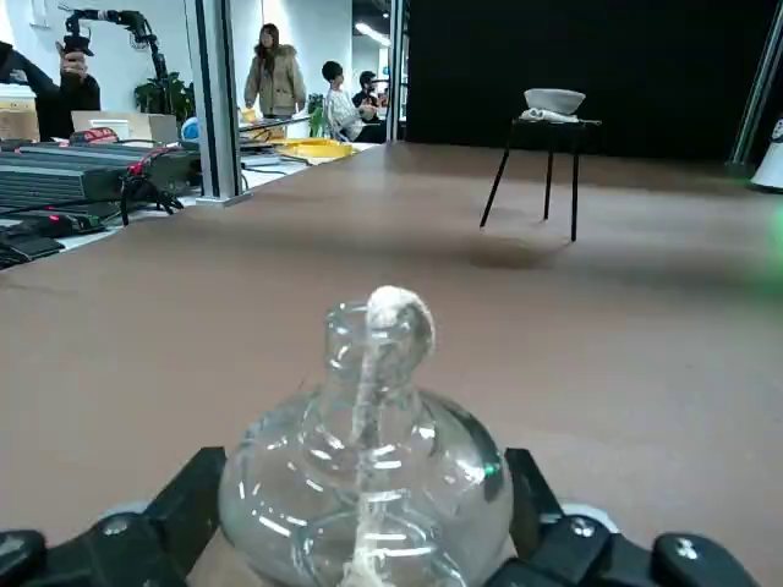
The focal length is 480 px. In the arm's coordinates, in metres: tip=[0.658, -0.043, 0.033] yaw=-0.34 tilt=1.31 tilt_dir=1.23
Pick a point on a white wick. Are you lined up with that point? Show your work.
White wick: pixel (398, 305)
Where the gripper would land, going straight down: (368, 454)
Offset right in the picture ≈ 0.008 m
Offset up in the picture ≈ -0.017 m, ignoring height (the point only appears above the landing spot because of the viewpoint)
Picture right, in the arm's axes = (cos(yaw), sin(yaw)) = (cos(-0.34), sin(-0.34)) = (0.943, -0.333)
Picture up, in the arm's axes = (-sin(yaw), cos(yaw)) = (0.333, 0.943)
Move = offset right × picture right + offset up × picture up = 0.008 × (0.943, -0.333) + (-0.017) × (0.333, 0.943) = (0.002, -0.019) m
Target = tip + move = (0.658, -0.043) + (0.002, -0.019) = (0.660, -0.062) m
Distance to move = √(0.002² + (-0.019)²) = 0.019 m
Lined up (within 0.02 m)? 0.019 < 0.02, so yes
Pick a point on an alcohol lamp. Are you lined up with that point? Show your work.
Alcohol lamp: pixel (367, 500)
Where the gripper would land, going straight down: (368, 454)
Offset right in the picture ≈ 0.003 m
Offset up in the picture ≈ -0.045 m
Picture right, in the arm's axes = (cos(yaw), sin(yaw)) = (cos(-0.34), sin(-0.34)) = (0.943, -0.333)
Picture up, in the arm's axes = (-sin(yaw), cos(yaw)) = (0.333, 0.943)
Move = offset right × picture right + offset up × picture up = 0.003 × (0.943, -0.333) + (-0.045) × (0.333, 0.943) = (-0.012, -0.043) m
Target = tip + move = (0.658, -0.043) + (-0.012, -0.043) = (0.646, -0.086) m
Distance to move = √((-0.012)² + (-0.043)²) = 0.045 m
Lined up (within 0.02 m)? 0.045 ≥ 0.02, so no
